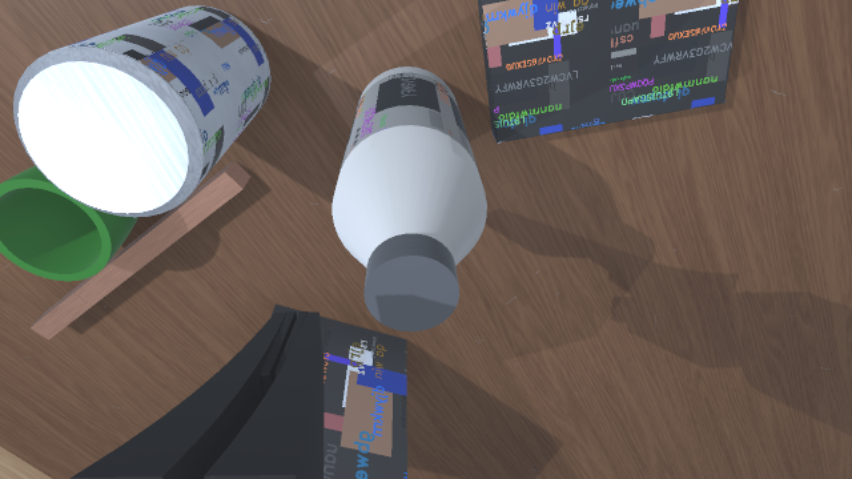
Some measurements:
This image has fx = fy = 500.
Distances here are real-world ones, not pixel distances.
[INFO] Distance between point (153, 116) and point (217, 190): 13 centimeters
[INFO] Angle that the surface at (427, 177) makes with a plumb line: 28°
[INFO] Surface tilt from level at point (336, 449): 90°
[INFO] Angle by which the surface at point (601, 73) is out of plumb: 90°
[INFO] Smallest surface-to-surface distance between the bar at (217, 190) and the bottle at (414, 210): 8 centimeters
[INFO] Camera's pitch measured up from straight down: 31°
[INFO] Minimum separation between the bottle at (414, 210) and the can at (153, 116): 5 centimeters
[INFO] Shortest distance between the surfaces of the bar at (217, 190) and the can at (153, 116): 2 centimeters
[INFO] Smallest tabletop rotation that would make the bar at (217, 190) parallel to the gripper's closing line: 36°
